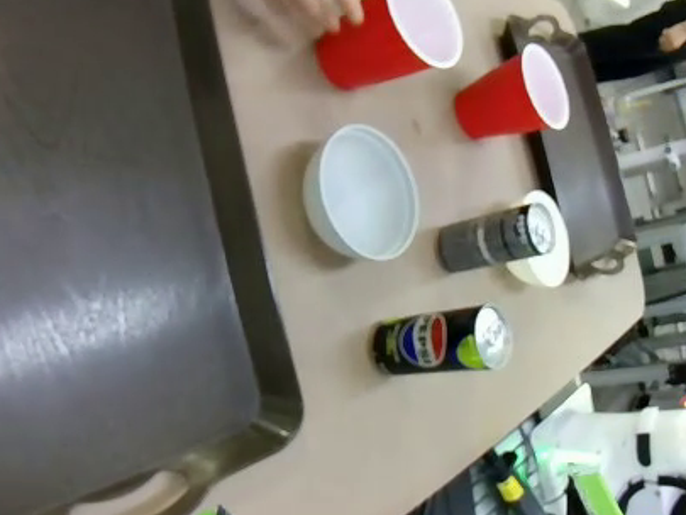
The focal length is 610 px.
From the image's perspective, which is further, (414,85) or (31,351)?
(414,85)

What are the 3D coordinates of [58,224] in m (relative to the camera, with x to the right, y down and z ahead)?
(-0.177, -0.021, 0.354)

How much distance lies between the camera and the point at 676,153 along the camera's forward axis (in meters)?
2.095

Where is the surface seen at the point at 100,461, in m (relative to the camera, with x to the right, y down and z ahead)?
(-0.151, 0.125, 0.346)

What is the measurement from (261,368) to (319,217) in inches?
4.77

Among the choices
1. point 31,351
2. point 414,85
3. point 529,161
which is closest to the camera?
point 31,351

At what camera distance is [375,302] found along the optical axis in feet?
1.789

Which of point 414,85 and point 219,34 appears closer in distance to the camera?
point 219,34

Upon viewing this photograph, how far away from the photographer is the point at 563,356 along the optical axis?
0.782 m

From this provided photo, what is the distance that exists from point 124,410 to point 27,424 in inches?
2.56

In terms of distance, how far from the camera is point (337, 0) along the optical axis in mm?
460

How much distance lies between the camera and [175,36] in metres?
0.438

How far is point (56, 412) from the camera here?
0.333 meters

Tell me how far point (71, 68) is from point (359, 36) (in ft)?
0.786

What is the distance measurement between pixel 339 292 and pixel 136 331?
0.191 m

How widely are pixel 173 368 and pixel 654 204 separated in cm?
310.0

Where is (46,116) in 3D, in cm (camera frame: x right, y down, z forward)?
(-19.1, -9.1, 35.8)

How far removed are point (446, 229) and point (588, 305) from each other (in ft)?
1.217

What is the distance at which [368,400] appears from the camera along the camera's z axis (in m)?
0.518

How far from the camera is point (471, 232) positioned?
586 millimetres

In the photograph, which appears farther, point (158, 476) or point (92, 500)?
point (158, 476)

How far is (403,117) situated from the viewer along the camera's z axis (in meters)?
0.623

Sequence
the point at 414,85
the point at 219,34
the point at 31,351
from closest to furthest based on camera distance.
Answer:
the point at 31,351 < the point at 219,34 < the point at 414,85
